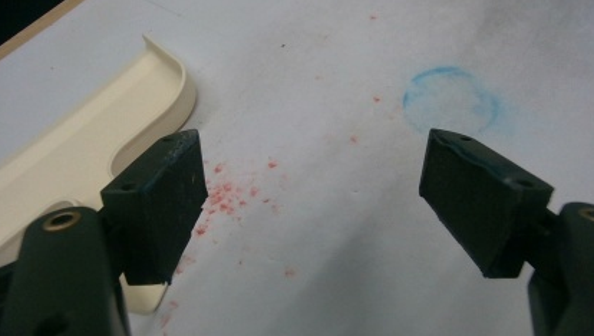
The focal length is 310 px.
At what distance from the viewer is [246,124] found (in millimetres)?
189

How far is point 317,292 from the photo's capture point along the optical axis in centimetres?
13.2

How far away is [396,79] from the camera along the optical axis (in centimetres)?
17.8

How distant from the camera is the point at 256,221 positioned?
0.15 m

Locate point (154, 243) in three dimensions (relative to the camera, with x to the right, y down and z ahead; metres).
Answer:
(-0.035, 0.019, 0.076)

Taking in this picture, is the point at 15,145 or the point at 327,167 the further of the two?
the point at 15,145

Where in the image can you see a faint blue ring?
(452, 101)

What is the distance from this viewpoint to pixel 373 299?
0.12 meters

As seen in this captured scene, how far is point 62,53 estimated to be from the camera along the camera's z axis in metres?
0.29

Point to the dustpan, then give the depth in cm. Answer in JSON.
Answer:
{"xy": [72, 160], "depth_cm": 21.2}

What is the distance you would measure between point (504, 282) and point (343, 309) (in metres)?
0.06

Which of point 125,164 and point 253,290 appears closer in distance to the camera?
point 253,290

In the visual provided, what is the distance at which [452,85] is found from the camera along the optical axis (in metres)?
0.17

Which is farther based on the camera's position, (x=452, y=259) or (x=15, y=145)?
(x=15, y=145)

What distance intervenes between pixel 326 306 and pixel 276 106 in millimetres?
116

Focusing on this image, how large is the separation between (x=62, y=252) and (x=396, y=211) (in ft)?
0.40

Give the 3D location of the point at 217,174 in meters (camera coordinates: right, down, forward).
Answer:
(-0.045, 0.004, 0.176)

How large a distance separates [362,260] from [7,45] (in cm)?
48.9

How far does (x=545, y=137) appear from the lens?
14.1cm
